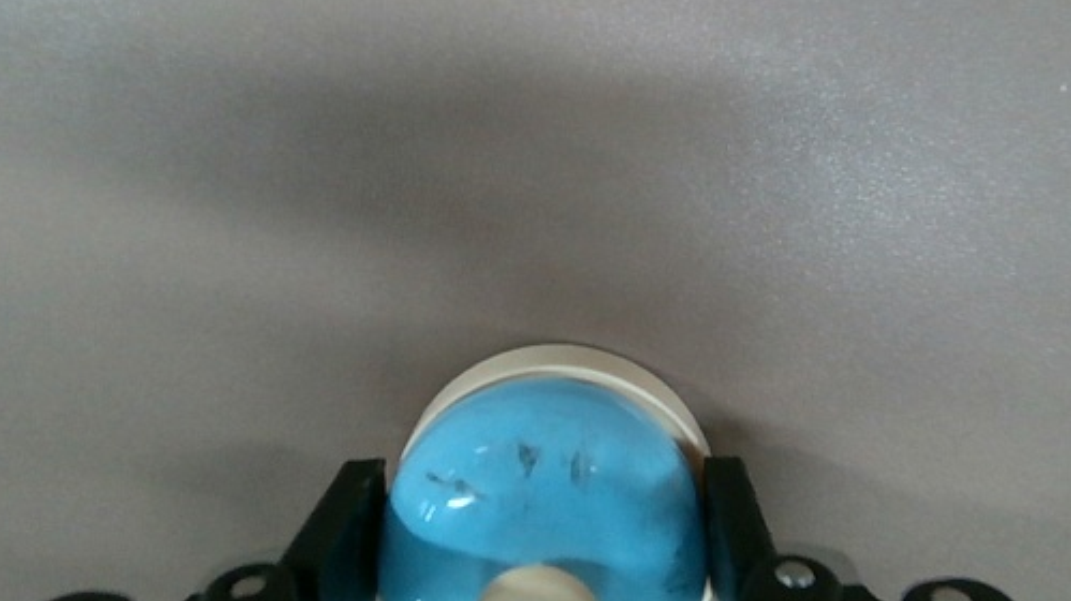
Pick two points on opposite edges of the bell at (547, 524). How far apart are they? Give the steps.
Real size ~ 5.3 cm
Edge pixels: (385, 524), (705, 524)
Apparent size = 705 - 385 = 320 px
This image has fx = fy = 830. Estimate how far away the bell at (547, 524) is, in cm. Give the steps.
Distance from the camera = focal length * real size / apparent size = 830 * 5.3 / 320 = 13.7 cm
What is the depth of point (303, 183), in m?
0.161
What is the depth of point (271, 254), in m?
0.162
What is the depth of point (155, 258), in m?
0.163
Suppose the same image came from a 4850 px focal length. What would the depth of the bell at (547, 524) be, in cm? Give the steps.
Distance from the camera = focal length * real size / apparent size = 4850 * 5.3 / 320 = 80.3 cm
